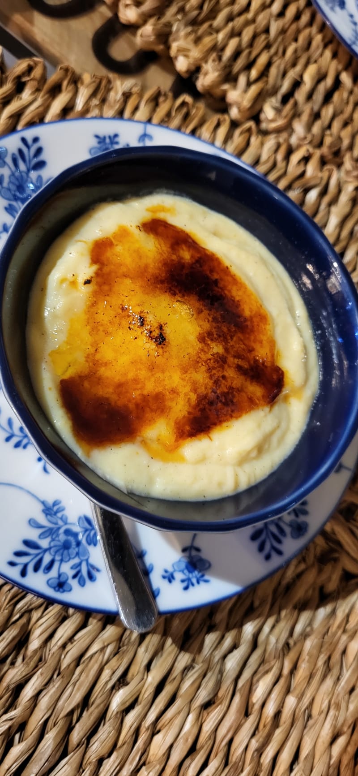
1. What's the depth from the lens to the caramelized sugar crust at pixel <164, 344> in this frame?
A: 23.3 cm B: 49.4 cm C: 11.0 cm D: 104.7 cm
A
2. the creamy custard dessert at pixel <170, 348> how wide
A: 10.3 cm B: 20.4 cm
A
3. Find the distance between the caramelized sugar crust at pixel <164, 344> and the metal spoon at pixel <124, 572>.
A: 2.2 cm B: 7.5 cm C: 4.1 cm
B
